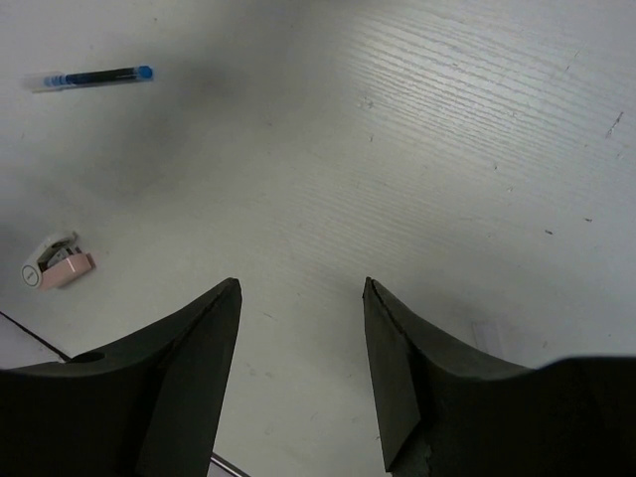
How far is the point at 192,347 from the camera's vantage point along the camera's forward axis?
0.301ft

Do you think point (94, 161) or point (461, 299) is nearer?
point (461, 299)

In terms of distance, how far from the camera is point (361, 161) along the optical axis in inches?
10.63

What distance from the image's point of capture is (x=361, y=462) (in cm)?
31.2

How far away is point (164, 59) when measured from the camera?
308mm

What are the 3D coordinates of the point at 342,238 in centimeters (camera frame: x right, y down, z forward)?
(1.7, -0.5, 28.4)

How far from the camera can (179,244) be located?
1.099ft

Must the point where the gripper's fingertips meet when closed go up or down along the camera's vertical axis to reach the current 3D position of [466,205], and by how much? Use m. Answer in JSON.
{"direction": "up", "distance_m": 0.042}

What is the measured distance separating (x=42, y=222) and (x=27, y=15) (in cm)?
18.8

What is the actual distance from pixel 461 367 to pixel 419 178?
205 millimetres

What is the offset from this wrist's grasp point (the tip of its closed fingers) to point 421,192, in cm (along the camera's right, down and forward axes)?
(7.5, -5.1, 11.1)

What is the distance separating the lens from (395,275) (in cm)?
27.6

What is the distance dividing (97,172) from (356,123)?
24.3 centimetres

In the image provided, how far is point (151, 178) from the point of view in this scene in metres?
0.332

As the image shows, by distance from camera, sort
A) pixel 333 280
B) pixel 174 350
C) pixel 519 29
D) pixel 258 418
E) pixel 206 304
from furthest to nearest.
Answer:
pixel 258 418, pixel 333 280, pixel 519 29, pixel 206 304, pixel 174 350

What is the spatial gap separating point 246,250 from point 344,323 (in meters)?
0.096

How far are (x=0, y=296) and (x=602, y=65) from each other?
0.579 meters

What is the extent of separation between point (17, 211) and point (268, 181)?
0.954ft

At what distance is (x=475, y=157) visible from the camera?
0.246 m

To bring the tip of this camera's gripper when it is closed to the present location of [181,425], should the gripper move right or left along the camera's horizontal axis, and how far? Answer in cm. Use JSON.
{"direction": "left", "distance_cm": 2.4}

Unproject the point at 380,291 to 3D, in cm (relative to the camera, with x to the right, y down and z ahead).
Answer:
(2.0, 1.6, 12.8)

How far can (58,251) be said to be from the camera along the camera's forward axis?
35.9cm

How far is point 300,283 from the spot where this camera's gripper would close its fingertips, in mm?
154

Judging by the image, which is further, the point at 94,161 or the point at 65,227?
the point at 65,227

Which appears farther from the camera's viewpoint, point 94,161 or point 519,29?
point 94,161

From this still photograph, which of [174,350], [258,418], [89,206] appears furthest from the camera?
[89,206]

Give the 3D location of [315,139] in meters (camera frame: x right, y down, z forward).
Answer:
(-0.002, -0.075, 0.278)
